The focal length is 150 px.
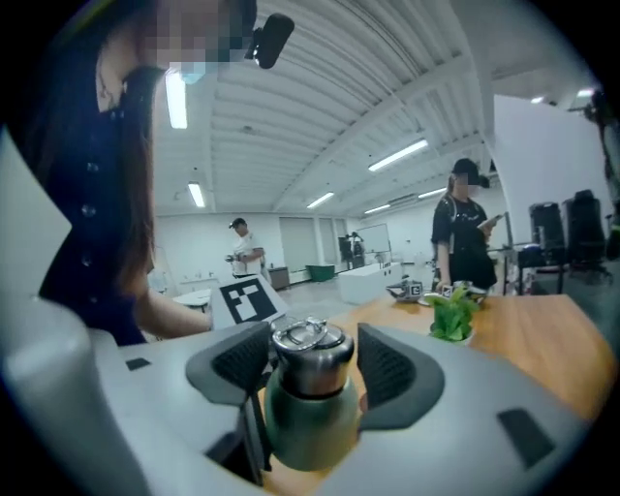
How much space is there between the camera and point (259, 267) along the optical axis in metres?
1.928

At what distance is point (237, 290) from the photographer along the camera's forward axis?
0.548ft

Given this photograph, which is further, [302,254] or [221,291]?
[302,254]

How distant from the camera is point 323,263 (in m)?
5.123

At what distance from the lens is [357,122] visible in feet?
5.327

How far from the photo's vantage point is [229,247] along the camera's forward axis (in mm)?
3834

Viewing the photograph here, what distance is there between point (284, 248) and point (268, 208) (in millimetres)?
1363

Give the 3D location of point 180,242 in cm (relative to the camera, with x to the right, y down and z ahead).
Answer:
(-352.9, -19.4, 317.5)

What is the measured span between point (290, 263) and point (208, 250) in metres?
2.456

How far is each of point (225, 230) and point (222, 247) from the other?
517 millimetres

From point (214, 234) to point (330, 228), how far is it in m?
3.881

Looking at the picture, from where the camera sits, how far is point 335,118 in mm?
1575

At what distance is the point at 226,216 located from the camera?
3913 millimetres

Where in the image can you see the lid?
[310,354]

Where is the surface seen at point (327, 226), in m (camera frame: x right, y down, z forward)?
(0.614, -0.877, 5.353)

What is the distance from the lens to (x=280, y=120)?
149.2cm

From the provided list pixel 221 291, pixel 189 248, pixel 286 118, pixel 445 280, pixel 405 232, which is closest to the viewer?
pixel 221 291

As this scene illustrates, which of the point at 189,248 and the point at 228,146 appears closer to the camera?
the point at 228,146
